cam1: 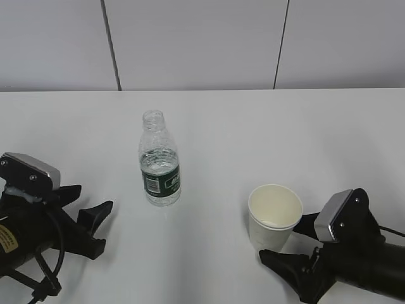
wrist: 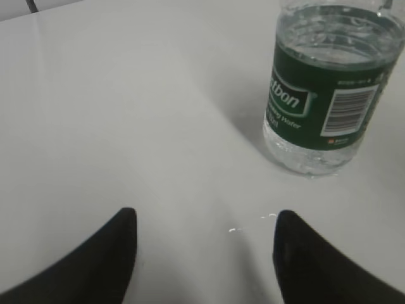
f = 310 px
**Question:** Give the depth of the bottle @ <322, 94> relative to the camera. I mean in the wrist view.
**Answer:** Close to 0.142 metres.

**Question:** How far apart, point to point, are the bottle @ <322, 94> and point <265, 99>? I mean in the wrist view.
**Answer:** Best guess: 0.105 metres.

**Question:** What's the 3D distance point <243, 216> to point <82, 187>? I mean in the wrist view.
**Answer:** Somewhere around 0.103 metres.

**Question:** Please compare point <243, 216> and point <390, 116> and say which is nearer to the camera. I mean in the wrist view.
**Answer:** The nearer one is point <243, 216>.

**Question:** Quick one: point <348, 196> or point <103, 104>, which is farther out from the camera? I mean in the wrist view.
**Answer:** The more distant is point <103, 104>.

